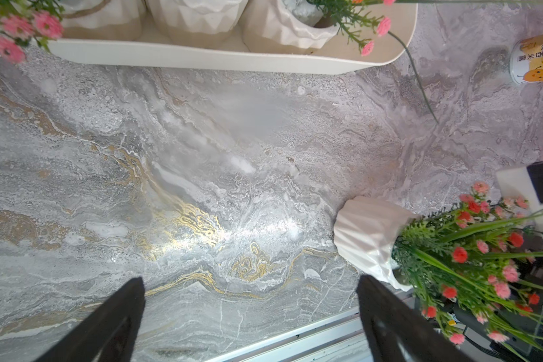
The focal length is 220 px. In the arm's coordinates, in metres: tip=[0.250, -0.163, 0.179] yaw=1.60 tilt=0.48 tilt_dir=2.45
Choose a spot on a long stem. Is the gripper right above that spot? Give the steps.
Long stem: at (416, 76)
Spot straight below the gripper: (205, 192)
Offset right in the image: about 0.316 m
Offset up in the image: about 0.141 m
Image right, in the arm's axes = (cos(yaw), sin(yaw)) = (cos(1.60), sin(1.60)) = (-0.029, 1.000)
Image up, in the arm's axes = (-sin(yaw), cos(yaw)) = (-1.000, -0.029)
Move = offset right * image right + offset up * image up = 0.316 * (-0.029, 1.000) + 0.141 * (-1.000, -0.029) = (-0.150, 0.312) m
New position = tip + move = (0.250, -0.163) + (-0.150, 0.312) = (0.100, 0.149) m
Length of the move = sqrt((-0.150)^2 + 0.312^2) = 0.346 m
Lined up (within 0.02 m)? 0.346 >= 0.02, so no
